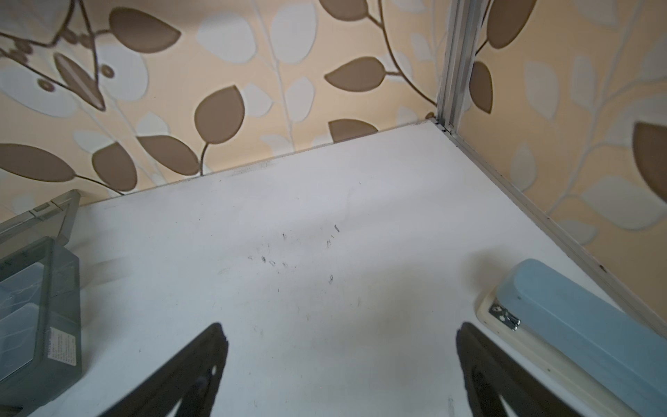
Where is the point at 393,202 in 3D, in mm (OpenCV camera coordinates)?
(77, -2, 330)

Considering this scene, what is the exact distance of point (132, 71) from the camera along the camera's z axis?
360 mm

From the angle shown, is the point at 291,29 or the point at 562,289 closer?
the point at 562,289

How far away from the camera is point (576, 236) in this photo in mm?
306

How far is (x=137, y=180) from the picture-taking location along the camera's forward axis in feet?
1.530

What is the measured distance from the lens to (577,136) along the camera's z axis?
0.927 ft

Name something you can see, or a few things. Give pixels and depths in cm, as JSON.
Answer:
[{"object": "pale blue stapler", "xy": [577, 317], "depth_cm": 15.2}]

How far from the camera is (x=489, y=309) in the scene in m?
0.208

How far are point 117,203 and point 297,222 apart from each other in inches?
14.28

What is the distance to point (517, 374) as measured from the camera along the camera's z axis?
70 mm

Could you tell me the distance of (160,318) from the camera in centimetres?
26.1

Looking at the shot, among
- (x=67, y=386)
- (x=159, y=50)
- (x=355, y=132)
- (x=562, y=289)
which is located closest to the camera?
(x=562, y=289)

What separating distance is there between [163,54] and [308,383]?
0.456 meters

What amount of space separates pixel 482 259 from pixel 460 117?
1.088 ft

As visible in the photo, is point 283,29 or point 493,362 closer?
point 493,362

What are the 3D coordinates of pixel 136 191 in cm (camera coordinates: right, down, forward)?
(-41.7, -2.4, 48.0)

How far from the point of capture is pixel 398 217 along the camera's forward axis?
1.022ft

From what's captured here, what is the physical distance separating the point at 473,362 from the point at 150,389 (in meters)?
0.105
